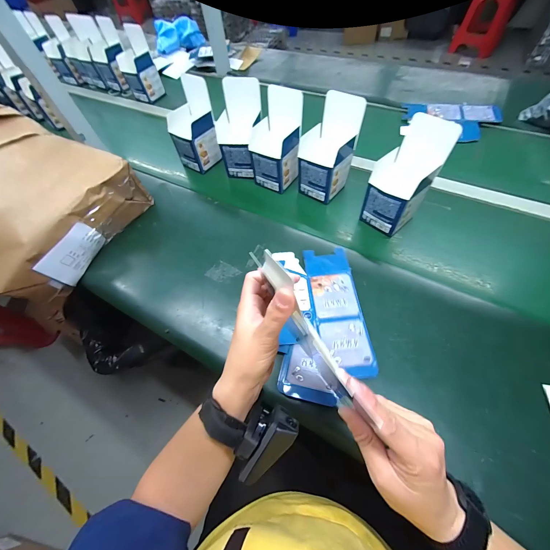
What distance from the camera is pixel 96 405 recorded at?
1088mm

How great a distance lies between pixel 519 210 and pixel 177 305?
70.9 centimetres

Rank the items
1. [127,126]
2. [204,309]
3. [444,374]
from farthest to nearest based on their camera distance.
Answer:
1. [127,126]
2. [204,309]
3. [444,374]

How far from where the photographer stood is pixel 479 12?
177.8cm

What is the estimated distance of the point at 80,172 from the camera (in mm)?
495

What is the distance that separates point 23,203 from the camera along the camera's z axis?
472 millimetres

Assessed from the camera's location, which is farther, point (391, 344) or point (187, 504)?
point (391, 344)

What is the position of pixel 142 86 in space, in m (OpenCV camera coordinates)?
(-0.423, -0.600, 0.807)

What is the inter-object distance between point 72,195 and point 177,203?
193mm

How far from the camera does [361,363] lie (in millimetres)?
381

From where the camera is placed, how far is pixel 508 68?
1.882 metres

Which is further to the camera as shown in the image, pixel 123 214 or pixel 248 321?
pixel 123 214

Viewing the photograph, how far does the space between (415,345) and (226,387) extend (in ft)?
1.037

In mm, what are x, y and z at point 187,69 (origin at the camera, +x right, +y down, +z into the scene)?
(-325, -764, 941)

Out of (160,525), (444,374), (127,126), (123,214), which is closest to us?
(160,525)

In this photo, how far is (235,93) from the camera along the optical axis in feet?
1.774

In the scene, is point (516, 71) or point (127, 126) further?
point (516, 71)

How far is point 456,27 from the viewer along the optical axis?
189.2 cm

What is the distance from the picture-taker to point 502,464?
1.037 ft

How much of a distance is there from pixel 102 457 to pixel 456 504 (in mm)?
1283

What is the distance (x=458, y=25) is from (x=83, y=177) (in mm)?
2775

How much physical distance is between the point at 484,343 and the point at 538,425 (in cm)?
11.1

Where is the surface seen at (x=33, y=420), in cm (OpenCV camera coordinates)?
(-97.5, 58.8, 101.6)
